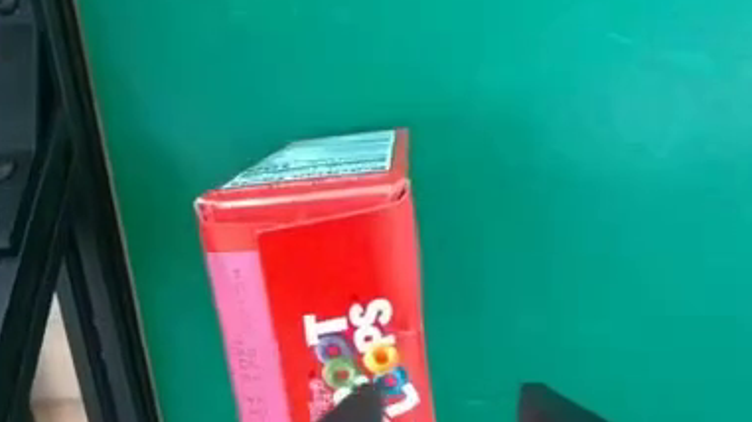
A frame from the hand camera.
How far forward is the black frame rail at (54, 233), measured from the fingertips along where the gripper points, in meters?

0.088

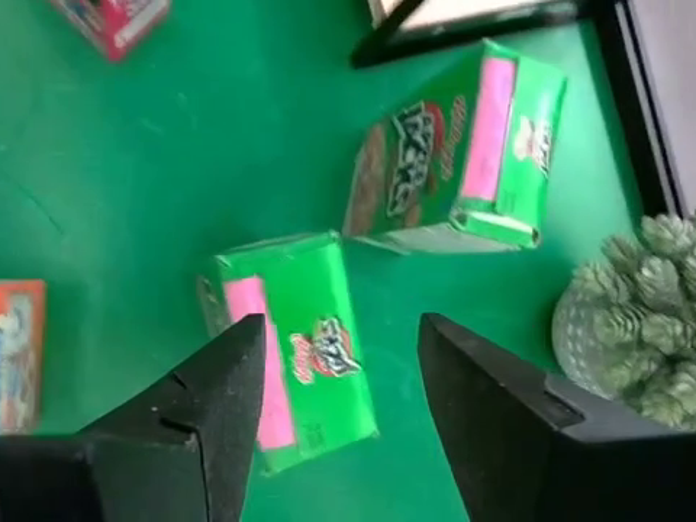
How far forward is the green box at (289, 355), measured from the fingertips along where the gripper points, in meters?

0.026

